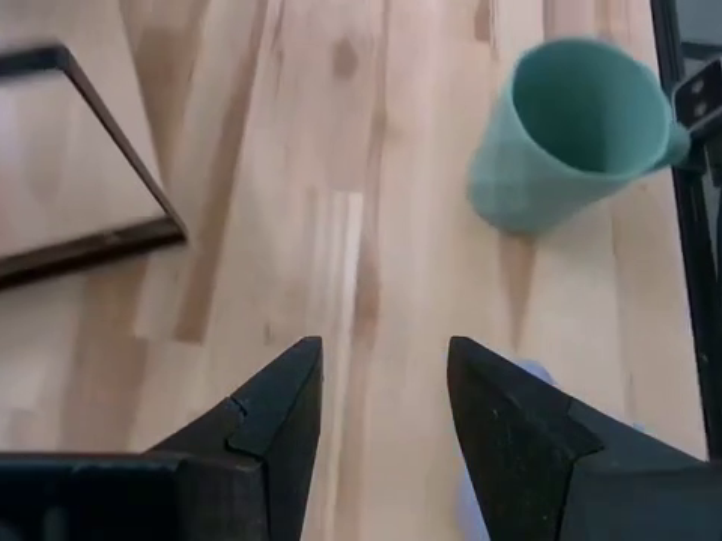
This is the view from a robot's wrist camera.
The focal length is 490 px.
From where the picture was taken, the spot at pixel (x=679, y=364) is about 323 mm away.
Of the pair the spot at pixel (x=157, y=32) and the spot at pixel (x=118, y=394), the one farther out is the spot at pixel (x=157, y=32).
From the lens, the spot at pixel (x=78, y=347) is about 284 mm away.
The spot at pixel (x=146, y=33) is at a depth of 357 mm.
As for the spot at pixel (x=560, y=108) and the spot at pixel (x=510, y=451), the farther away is the spot at pixel (x=560, y=108).
